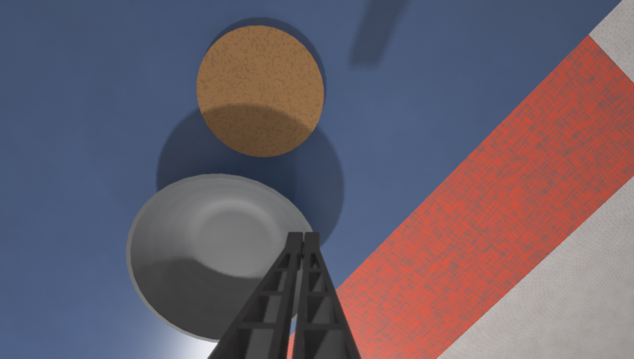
The distance between the camera and the bowl at (208, 250) comes out to 24.9 centimetres.
The distance between the camera and the coaster at (259, 91) comes out to 21.5 centimetres.
The distance between the camera and pixel (451, 282) comes out to 26.8 centimetres.
The distance between the camera and pixel (405, 118) comes out to 22.7 centimetres.
The distance between the camera and pixel (134, 307) comes out to 26.8 centimetres.
The distance between the camera and pixel (573, 208) comes out to 25.1 centimetres.
